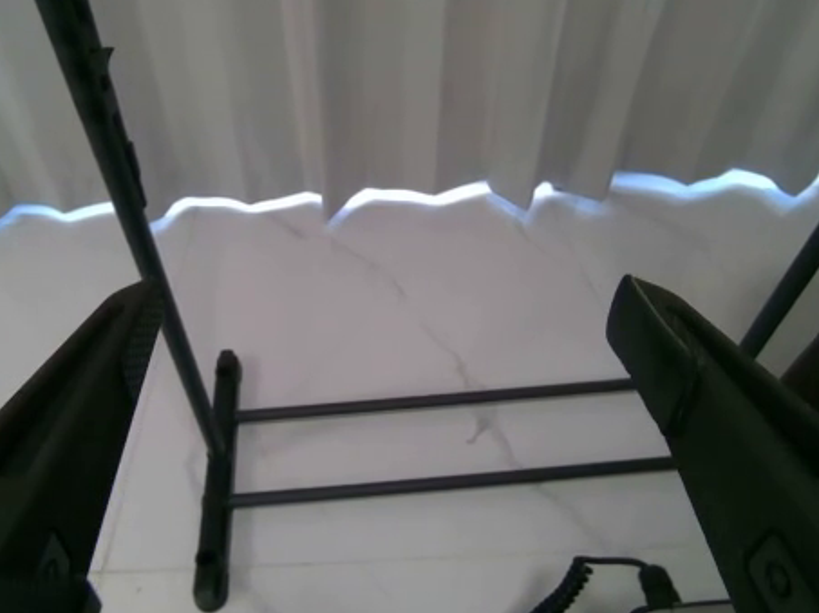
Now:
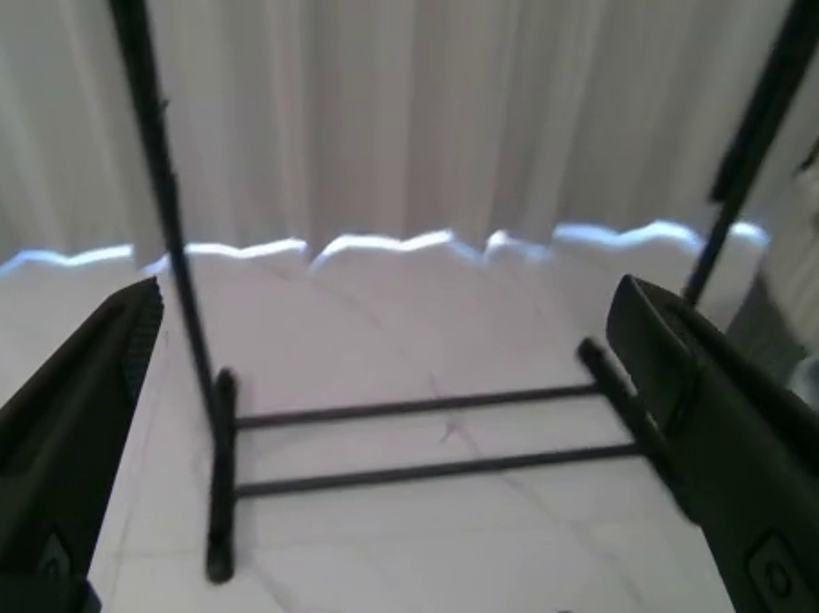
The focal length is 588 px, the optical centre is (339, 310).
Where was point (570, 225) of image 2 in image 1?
[630, 174]
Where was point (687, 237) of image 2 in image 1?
[772, 187]
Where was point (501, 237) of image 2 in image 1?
[548, 190]
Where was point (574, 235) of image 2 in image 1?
[634, 186]
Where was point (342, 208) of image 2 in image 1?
[364, 159]
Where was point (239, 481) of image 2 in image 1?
[236, 489]
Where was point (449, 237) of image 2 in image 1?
[487, 191]
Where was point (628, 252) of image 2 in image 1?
[699, 205]
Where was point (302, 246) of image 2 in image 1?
[320, 201]
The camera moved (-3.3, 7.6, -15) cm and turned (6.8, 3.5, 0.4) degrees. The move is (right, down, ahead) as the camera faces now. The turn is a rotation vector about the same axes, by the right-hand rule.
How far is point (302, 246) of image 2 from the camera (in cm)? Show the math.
Match in image 1: (320, 201)
Lens distortion: small
With the camera's turn undone = (320, 201) rotated by (-6.8, -3.5, -0.4) degrees = (284, 272)
Parallax in y = 272 − 246 = 26 px
Pixels from centre = 272 − 310 = -38 px
Depth = (focal length × move down − pixels from centre × move ahead) ÷ parallax = (588 × 7.6 − (-38) × (-15)) ÷ 26 = (4468.8 − 570) ÷ 26 = 3898.8 ÷ 26 = 150.0 cm
